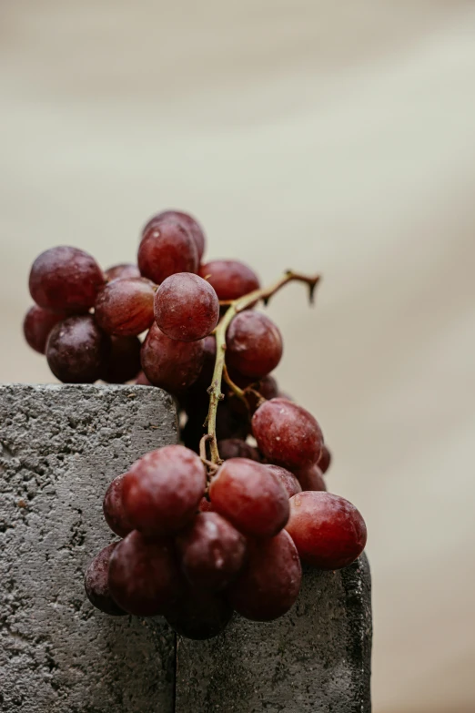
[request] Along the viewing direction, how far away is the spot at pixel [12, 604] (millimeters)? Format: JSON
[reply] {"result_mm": 269}
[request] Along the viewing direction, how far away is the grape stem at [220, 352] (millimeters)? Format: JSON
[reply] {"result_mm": 286}
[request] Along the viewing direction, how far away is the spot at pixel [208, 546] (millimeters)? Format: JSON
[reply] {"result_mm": 221}
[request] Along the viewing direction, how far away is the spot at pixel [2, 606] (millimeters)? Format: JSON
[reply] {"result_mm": 268}
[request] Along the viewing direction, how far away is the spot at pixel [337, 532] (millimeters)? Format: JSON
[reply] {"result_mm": 250}
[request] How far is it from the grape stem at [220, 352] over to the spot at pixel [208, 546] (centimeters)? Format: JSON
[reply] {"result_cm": 7.9}
